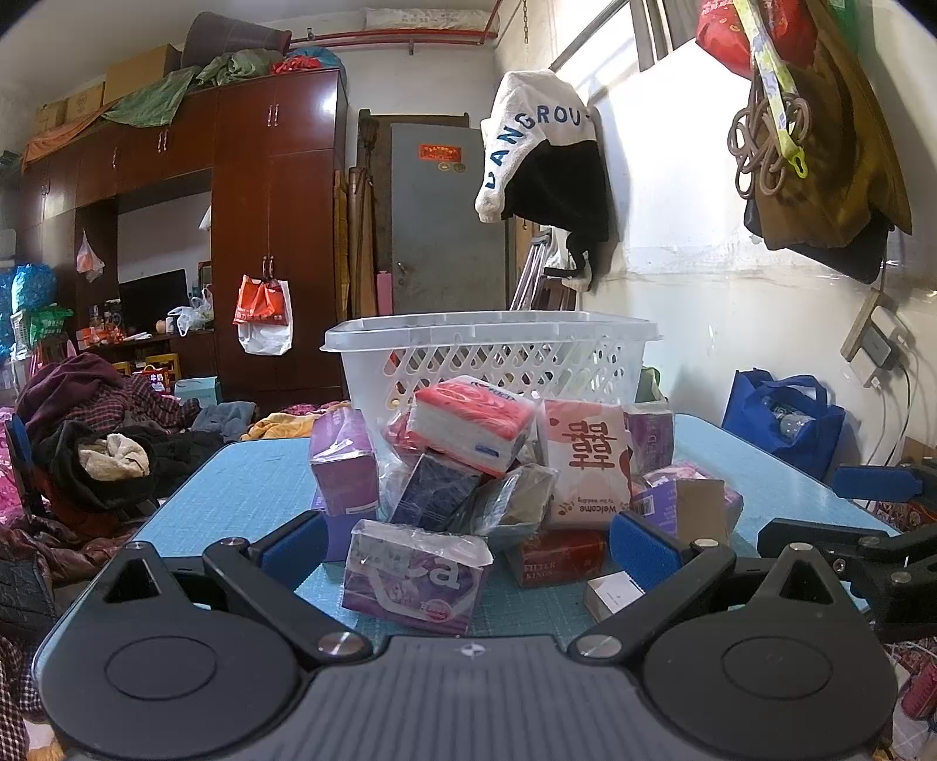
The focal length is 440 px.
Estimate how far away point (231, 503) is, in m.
0.322
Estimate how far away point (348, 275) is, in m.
2.553
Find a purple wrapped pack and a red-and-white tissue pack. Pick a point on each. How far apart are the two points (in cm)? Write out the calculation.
Purple wrapped pack: pixel (410, 577), depth: about 18.6 cm
Red-and-white tissue pack: pixel (469, 422), depth: about 20.9 cm
Offset in the image plane: about 7.4 cm
Depth offset = 20.9 - 18.6 = 2.3 cm
Straight-line distance = sqrt(offset in the image plane^2 + depth offset^2) = sqrt(7.4^2 + 2.3^2) = 7.7 cm
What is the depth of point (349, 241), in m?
2.540
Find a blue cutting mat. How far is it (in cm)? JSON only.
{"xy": [246, 469], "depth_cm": 39.1}
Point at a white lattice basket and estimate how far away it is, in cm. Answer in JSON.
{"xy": [492, 352], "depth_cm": 32.2}
